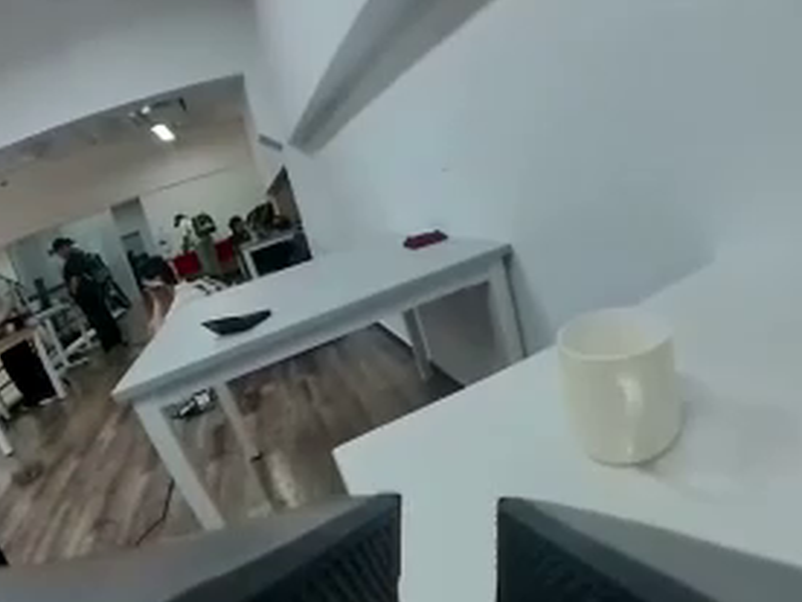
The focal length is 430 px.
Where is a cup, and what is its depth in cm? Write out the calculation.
Location: (617, 385)
Edges: (564, 398), (678, 377)
Size in pixels = sqrt((678 - 564)^2 + (398 - 377)^2) = 116 px
Real size: about 7.9 cm
Depth = focal length * real size / size in pixels = 430 * 7.9 / 116 = 29.3 cm
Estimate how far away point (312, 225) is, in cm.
332.3
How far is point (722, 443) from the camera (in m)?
0.28
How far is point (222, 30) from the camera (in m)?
2.78
